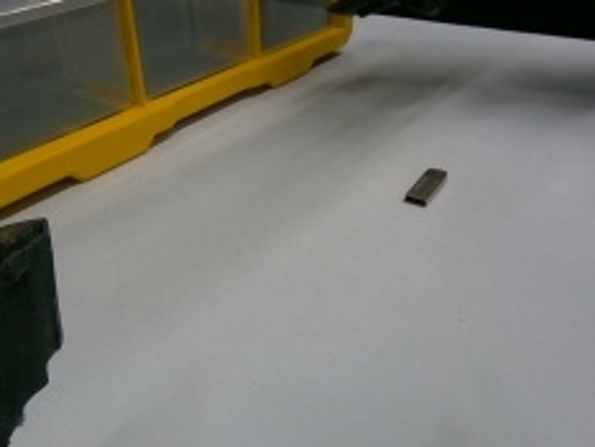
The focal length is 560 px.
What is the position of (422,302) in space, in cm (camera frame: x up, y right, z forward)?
(-3.2, 5.1, 22.8)

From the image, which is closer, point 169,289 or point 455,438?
point 455,438

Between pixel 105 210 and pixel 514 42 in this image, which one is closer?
pixel 105 210

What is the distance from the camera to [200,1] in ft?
1.195

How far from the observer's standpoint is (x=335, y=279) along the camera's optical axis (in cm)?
24.1

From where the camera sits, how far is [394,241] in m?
0.266

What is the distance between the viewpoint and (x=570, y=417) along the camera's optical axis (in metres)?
0.182

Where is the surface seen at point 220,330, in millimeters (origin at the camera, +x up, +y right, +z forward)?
(-42, -30, 214)

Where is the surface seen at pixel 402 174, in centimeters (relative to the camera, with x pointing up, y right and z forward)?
(2.8, 6.0, 32.2)

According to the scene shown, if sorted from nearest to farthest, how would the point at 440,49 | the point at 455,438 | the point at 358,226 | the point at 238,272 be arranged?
the point at 455,438 → the point at 238,272 → the point at 358,226 → the point at 440,49

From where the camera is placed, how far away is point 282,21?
1.458ft

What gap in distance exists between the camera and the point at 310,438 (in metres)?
0.174

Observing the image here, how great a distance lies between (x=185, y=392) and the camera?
188 millimetres

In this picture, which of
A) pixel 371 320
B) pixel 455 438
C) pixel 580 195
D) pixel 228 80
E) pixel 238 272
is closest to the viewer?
pixel 455 438

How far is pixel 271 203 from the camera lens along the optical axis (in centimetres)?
29.6

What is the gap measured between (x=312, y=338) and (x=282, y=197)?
10.7 cm

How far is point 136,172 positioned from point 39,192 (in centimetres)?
5.5

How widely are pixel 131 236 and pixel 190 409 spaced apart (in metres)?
0.113

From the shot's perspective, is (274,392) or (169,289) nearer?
(274,392)

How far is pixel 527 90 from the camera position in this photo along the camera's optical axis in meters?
0.442

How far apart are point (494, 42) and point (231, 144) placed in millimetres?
340

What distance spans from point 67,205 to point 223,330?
133 mm

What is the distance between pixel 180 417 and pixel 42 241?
110 millimetres
